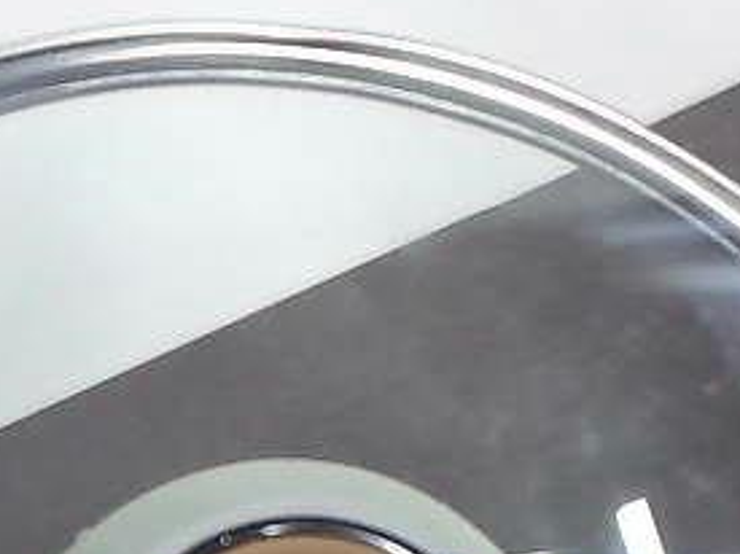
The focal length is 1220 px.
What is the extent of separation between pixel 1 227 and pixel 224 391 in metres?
0.172

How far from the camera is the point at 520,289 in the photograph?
0.788m

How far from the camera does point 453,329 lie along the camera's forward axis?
0.788 m

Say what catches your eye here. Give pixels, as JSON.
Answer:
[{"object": "glass lid", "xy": [227, 267]}]

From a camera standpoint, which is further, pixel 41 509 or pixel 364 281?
pixel 364 281

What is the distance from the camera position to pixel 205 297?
803 millimetres

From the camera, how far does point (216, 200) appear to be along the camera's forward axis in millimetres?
785

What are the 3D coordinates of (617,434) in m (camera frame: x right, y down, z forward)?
(0.143, 0.091, 0.711)

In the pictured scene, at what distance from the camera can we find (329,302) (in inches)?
31.49

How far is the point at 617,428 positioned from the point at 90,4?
0.424 m

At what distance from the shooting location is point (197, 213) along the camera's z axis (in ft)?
2.574

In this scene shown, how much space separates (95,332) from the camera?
78.7 centimetres

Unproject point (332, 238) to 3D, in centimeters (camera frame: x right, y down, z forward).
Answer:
(-2.5, -2.6, 81.4)

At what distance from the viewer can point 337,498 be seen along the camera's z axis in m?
0.122

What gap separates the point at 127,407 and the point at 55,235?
0.118m

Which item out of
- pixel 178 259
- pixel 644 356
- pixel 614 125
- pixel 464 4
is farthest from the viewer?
pixel 464 4

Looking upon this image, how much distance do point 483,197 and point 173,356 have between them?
0.756 feet

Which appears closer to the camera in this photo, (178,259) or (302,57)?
(302,57)
